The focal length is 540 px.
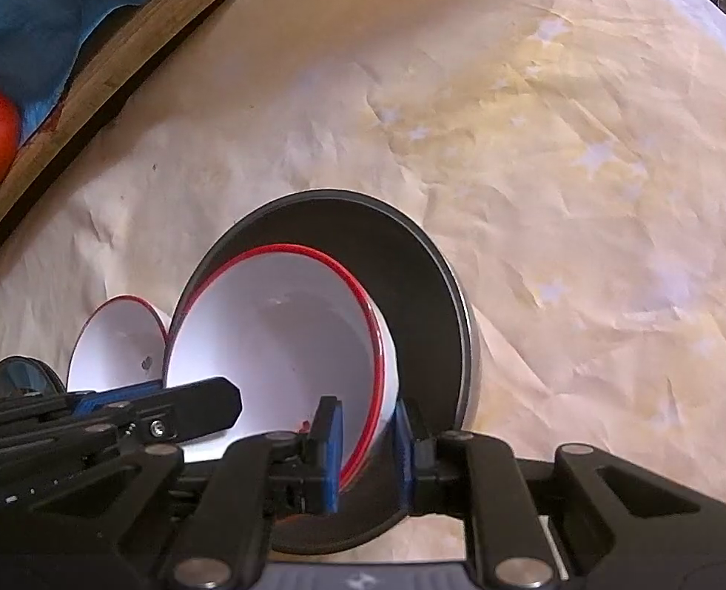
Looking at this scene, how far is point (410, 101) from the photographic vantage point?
0.25 metres

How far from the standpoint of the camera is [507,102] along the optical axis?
0.22m

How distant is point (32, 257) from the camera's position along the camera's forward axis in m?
0.37

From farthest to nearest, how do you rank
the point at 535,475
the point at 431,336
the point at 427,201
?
1. the point at 427,201
2. the point at 431,336
3. the point at 535,475

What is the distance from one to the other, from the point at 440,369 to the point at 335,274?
4.1cm

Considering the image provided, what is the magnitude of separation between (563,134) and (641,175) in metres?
0.04

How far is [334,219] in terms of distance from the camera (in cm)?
18.8

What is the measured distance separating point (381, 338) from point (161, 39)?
0.23m

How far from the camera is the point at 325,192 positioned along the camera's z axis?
0.19 metres

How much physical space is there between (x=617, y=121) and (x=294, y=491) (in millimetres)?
183

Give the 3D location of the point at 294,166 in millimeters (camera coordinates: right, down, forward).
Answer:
(-35, -64, 269)

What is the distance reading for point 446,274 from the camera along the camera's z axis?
16.4 centimetres

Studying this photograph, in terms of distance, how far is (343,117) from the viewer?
10.35 inches

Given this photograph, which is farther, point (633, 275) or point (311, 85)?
point (311, 85)

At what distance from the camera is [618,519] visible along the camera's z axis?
6.5 cm

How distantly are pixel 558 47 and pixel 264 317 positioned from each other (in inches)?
6.73

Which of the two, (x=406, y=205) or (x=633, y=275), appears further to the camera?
(x=406, y=205)

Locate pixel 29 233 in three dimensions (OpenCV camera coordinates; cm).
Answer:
(-25.8, -4.6, 36.8)

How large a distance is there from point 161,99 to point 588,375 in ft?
0.96

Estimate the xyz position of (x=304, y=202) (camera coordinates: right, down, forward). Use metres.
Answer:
(-0.021, -0.033, 0.195)

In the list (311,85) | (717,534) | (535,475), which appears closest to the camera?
(717,534)

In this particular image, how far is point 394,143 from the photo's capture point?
0.24 metres

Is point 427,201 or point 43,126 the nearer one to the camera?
point 427,201
